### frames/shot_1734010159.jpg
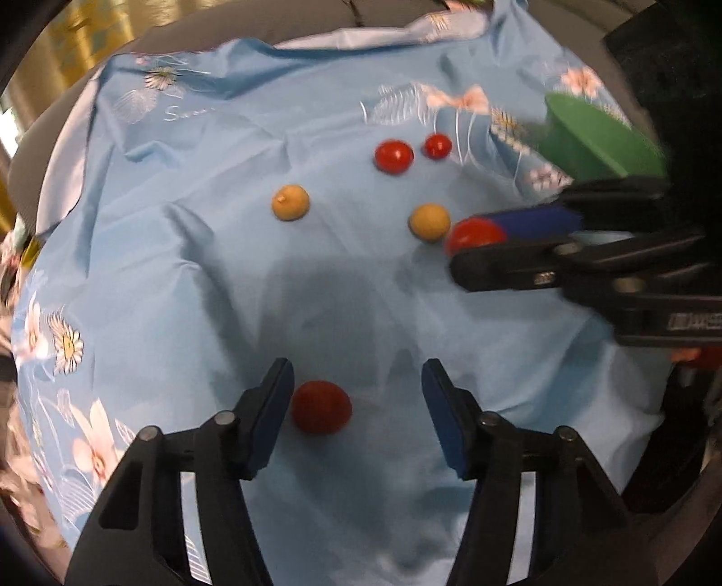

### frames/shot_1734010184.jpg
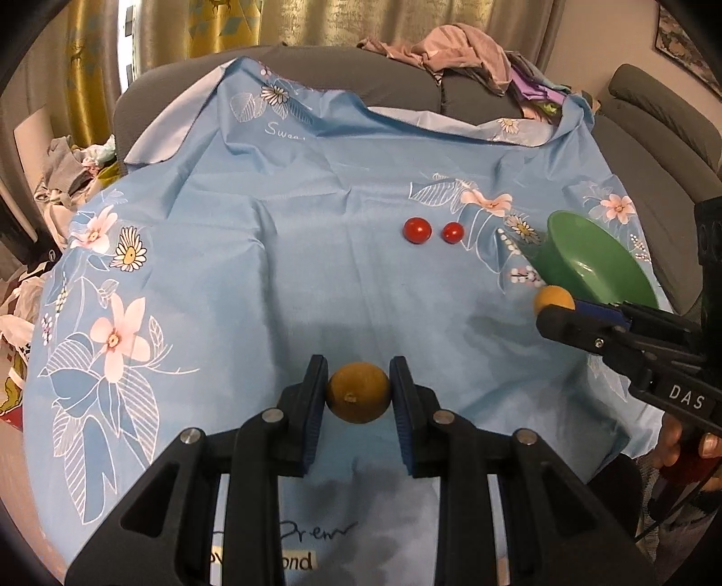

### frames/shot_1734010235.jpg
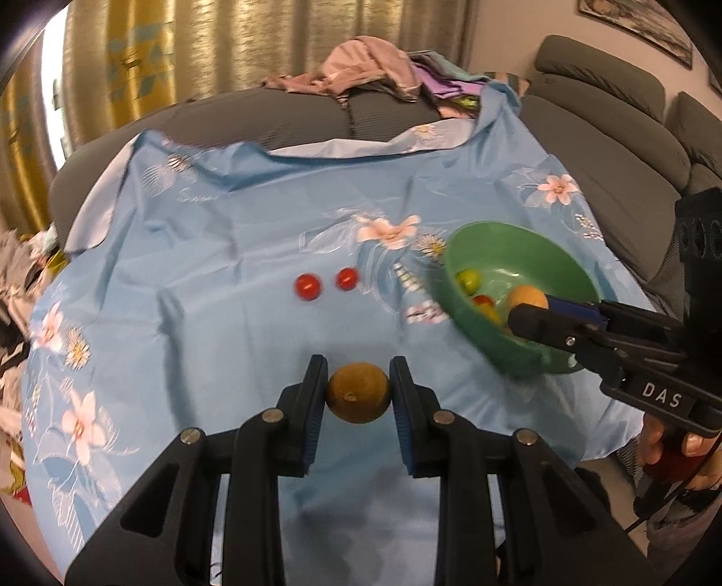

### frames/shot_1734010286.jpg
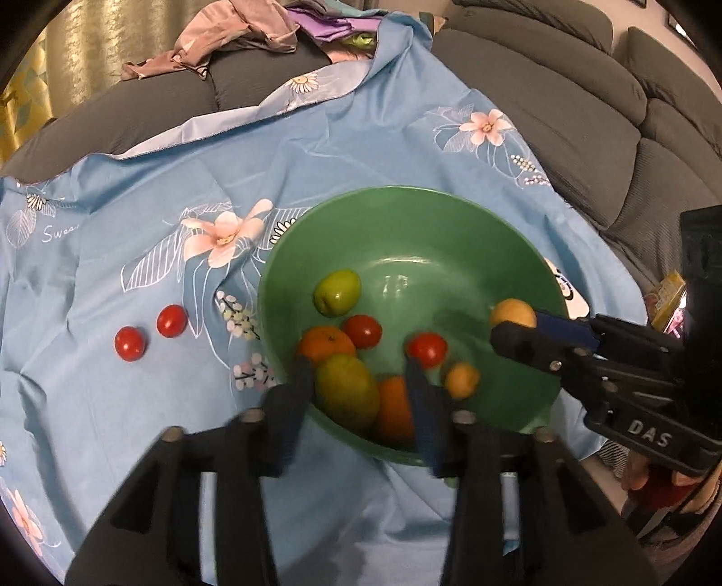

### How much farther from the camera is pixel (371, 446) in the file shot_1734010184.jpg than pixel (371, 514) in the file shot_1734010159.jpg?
1.9 in

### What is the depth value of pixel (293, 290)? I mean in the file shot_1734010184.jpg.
about 9.6 in

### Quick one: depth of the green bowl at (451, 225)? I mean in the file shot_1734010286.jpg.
about 9.1 in

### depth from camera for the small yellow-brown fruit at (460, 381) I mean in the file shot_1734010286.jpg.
about 6.9 in

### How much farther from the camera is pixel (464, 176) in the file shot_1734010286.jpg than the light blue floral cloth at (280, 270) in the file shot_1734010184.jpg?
6.4 in

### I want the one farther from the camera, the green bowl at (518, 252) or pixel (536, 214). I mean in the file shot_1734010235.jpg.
pixel (536, 214)

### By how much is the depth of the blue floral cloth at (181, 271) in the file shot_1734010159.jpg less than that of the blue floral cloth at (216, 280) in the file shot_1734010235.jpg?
6.4 in

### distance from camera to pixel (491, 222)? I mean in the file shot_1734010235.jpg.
about 12.7 in

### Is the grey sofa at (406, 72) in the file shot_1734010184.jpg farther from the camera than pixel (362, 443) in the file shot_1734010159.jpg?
yes

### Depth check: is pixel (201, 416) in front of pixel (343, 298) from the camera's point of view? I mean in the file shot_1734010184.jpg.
yes

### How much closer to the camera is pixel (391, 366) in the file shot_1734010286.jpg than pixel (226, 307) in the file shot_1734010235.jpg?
3.7 in

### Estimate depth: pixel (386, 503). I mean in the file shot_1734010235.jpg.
about 6.1 in

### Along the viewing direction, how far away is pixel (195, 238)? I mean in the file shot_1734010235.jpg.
about 13.2 in

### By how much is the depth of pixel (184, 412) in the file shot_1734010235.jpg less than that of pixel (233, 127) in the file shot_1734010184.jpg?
7.4 in

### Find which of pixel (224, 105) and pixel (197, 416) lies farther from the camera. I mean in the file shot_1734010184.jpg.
pixel (224, 105)

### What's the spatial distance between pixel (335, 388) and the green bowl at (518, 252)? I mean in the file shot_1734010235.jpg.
about 13.4 in

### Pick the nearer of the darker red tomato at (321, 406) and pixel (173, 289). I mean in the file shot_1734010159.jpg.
the darker red tomato at (321, 406)

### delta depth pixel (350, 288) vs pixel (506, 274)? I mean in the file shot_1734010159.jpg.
about 3.1 in

